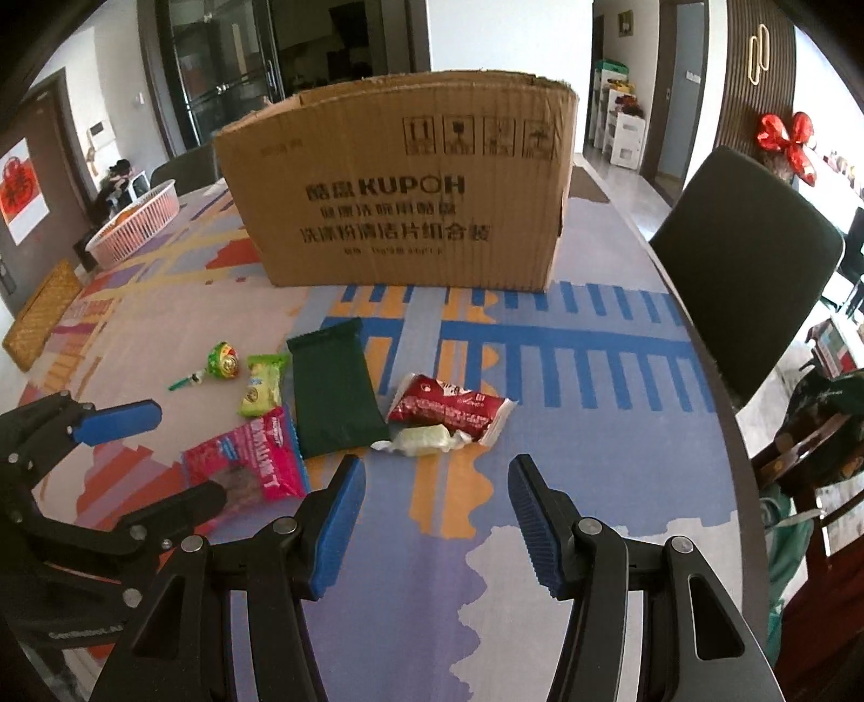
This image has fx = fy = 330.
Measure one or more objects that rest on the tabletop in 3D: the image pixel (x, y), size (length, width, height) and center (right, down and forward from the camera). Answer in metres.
white wrapped candy: [416, 441]; [0.048, 0.010, 0.017]; [-0.006, 0.047, 0.160] m

